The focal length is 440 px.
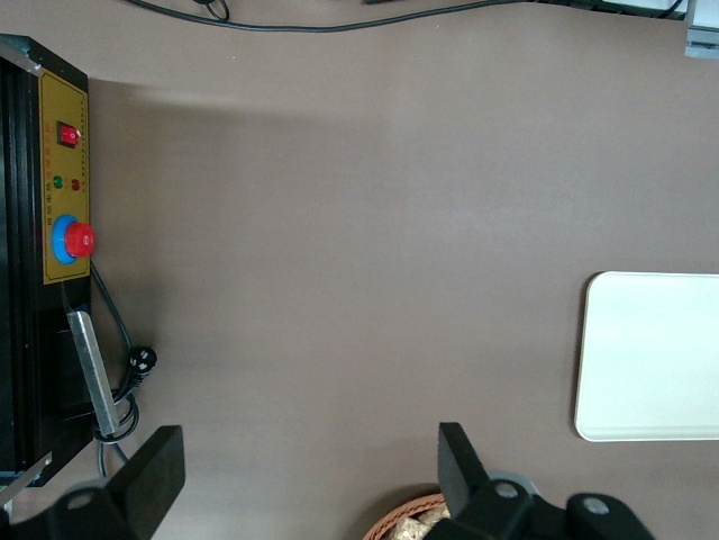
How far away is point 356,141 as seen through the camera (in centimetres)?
57.7

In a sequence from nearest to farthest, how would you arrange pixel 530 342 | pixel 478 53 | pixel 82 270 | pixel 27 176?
pixel 27 176 < pixel 82 270 < pixel 478 53 < pixel 530 342

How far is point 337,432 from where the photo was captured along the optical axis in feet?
2.043

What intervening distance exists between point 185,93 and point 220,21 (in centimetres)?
9.9

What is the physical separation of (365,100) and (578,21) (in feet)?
1.022

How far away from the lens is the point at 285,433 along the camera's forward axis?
616 millimetres

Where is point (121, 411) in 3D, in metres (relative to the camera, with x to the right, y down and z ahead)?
(-0.316, 0.177, 0.568)

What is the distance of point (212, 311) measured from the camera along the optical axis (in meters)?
0.585

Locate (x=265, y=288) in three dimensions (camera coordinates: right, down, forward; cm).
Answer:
(-13.1, 1.7, 58.9)

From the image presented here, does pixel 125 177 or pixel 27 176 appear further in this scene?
pixel 125 177

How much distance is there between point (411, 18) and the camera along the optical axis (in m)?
0.566

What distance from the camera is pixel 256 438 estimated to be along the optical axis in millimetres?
613

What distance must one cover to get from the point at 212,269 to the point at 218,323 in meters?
0.073

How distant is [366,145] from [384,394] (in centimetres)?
34.6

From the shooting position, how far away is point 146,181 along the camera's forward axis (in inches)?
21.91

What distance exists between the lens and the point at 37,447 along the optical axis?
45.3 cm

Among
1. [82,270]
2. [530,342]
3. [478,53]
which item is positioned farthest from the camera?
[530,342]

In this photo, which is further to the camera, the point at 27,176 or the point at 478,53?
the point at 478,53

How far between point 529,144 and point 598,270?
209mm

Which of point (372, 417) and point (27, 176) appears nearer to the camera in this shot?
point (27, 176)

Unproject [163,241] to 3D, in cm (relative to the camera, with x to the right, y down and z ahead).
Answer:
(-26.0, -4.5, 56.7)

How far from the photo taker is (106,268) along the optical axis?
56.2 centimetres

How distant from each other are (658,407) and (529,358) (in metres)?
0.225
